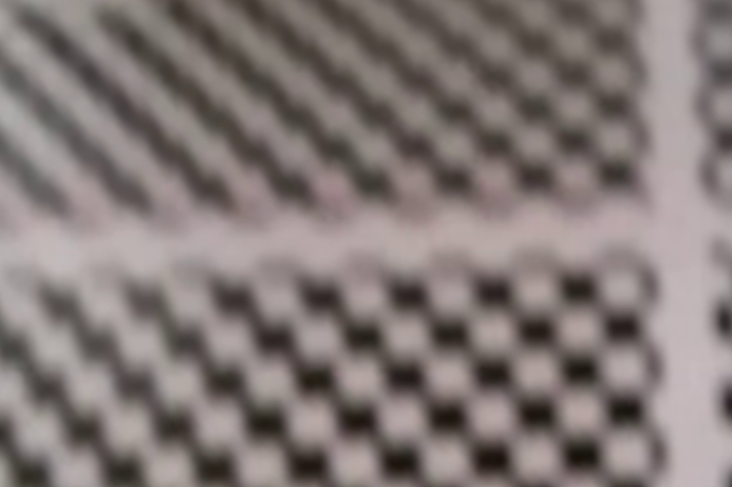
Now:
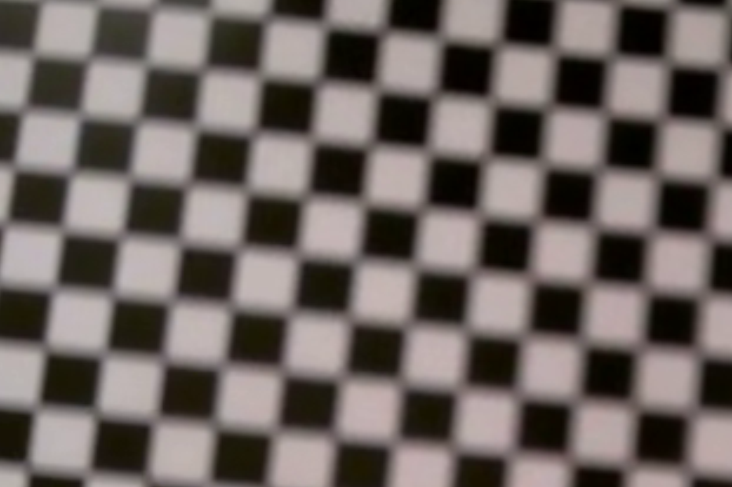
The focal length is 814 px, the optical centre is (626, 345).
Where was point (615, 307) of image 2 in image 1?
out of view
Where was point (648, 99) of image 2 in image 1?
[500, 426]
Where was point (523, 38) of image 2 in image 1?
[399, 391]
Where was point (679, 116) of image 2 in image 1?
[525, 436]
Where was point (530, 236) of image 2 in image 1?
out of view
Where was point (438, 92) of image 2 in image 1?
[333, 442]
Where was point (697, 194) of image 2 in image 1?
out of view
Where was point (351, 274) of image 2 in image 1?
out of view
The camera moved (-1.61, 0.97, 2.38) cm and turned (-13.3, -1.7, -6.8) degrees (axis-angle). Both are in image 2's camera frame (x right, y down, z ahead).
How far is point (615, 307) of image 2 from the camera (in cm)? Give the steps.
Match in image 1: out of view, so can't triangulate
Estimated depth ≈ 8.7 cm
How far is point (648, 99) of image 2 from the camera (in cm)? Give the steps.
Match in image 1: (500, 426)
Lens distortion: small
Without the rotation = (500, 426) rotated by (13.3, 1.7, 6.8) degrees = (527, 222)
Shift in y = 222 - 99 = 123 px
Pixels from centre = 222 - 345 = -123 px
Depth = (focal length × move down - pixels from centre × move ahead) / shift = (814 × 0.97 - (-123) × 2.38) / 123 = (789.58 - (-292.74)) / 123 = 1082.32 / 123 = 8.8 cm
